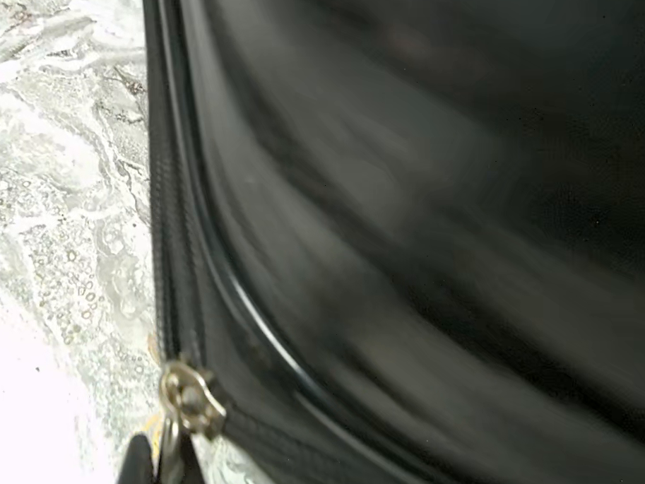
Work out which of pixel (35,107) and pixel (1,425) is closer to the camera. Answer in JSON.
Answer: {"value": "pixel (1,425)"}
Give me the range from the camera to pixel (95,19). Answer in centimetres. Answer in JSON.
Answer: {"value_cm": 25.2}
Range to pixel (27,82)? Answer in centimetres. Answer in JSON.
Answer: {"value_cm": 22.7}
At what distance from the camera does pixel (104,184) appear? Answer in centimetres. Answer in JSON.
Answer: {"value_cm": 21.0}
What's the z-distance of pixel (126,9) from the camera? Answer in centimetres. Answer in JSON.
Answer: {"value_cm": 25.8}
